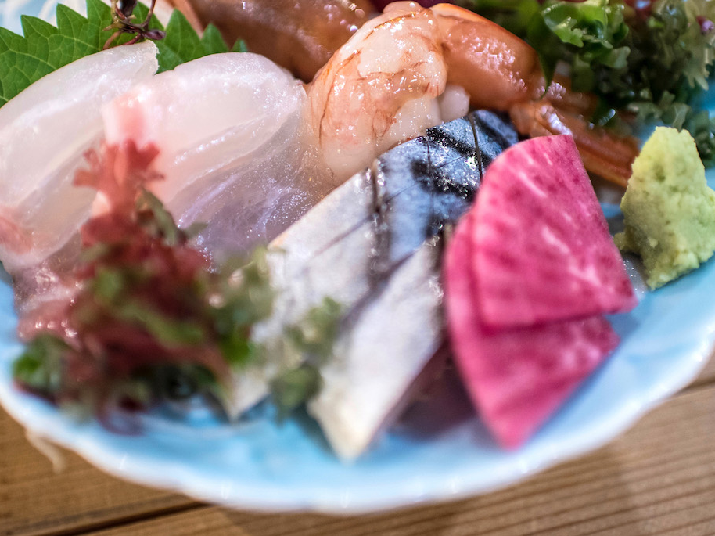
What's the distance to the pink pickled radish wedge at (515,355) from the camera position? (in meters)
Answer:
From the lens, the pink pickled radish wedge at (515,355) is about 0.132 meters away.
What depth would a depth sensor at the camera report for the blue ceramic plate? (in meters)
Answer:
The depth of the blue ceramic plate is 0.136 meters.
What depth would a depth sensor at the camera report for the white fish sashimi slice at (43,163)? (in meters)
Answer:
Measured from the camera, the white fish sashimi slice at (43,163) is 0.150 meters away.
Please report how much more distance separates the camera from the sashimi platter at (329,163) than from point (379,302). (in meters)
Answer:
The range offset of the sashimi platter at (329,163) beyond point (379,302) is 0.028 meters.
Roughly how far is the sashimi platter at (329,163) from the blue ceramic plate at (433,426) in the actual scene? (in meters)
Answer:
The real-world distance between the sashimi platter at (329,163) and the blue ceramic plate at (433,426) is approximately 0.053 meters.
